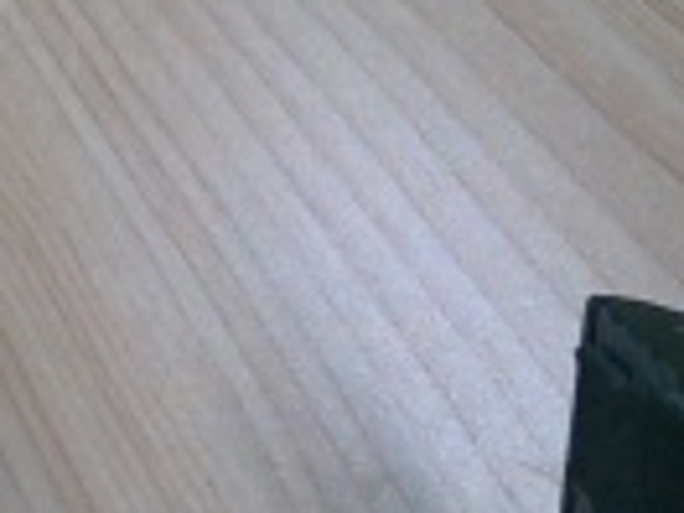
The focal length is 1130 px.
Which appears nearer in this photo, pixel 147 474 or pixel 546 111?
pixel 147 474

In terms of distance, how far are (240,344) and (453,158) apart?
43mm

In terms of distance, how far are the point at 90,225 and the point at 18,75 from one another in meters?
0.03

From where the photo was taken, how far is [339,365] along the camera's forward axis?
0.16m

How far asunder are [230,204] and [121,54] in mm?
35

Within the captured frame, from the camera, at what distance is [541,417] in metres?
0.15

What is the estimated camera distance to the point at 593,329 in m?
0.10

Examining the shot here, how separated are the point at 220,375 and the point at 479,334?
36mm

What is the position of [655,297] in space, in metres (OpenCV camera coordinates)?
(0.042, 0.006, 0.161)

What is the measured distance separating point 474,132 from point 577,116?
0.050 ft

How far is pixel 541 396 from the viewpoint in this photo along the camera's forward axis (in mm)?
155

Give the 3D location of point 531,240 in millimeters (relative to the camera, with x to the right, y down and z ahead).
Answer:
(26, -2, 166)

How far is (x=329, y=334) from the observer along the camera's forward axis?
0.16 meters

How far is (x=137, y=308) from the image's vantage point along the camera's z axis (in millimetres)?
163

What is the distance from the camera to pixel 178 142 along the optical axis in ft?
0.58

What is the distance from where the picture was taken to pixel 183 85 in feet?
0.59

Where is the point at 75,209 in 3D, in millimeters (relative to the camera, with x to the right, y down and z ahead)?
(-41, -7, 171)

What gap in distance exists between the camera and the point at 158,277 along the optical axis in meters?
0.17

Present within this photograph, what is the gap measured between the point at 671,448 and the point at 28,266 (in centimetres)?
10.7
